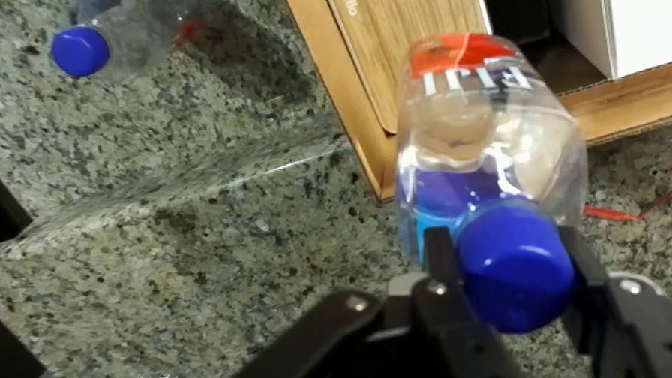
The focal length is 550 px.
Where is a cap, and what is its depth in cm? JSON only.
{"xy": [77, 49], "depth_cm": 36.2}
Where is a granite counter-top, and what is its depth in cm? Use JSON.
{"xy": [148, 285], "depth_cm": 54.5}
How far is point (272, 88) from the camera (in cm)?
56.3
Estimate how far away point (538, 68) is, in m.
0.418
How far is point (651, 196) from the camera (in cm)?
49.4
